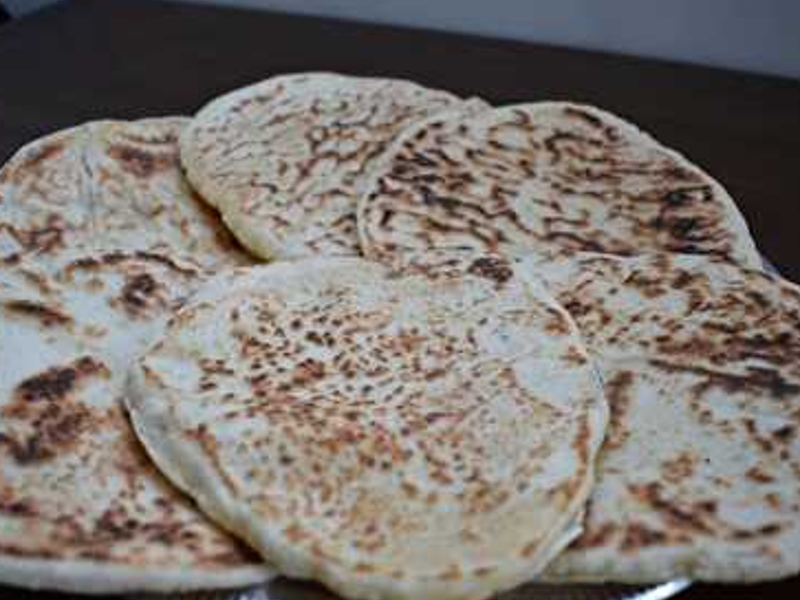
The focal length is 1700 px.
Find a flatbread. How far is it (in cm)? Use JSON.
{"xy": [380, 422], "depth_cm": 61.9}
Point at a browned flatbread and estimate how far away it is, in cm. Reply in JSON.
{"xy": [543, 190], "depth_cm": 79.3}
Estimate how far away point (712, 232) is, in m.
0.760
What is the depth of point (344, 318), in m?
0.674
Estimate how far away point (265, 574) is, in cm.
56.8
